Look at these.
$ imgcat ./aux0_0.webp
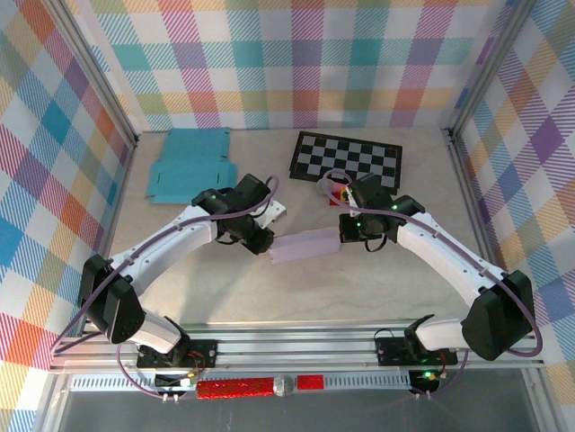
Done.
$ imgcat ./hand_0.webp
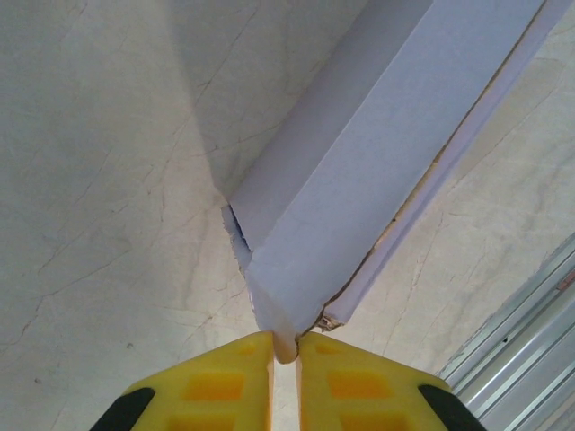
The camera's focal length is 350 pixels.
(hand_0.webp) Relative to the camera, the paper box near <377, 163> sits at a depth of 9.6cm.
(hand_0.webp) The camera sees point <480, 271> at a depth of 25.0cm.
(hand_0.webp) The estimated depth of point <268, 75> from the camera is 21.7cm.
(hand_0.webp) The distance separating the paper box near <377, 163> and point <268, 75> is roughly 14.5cm.
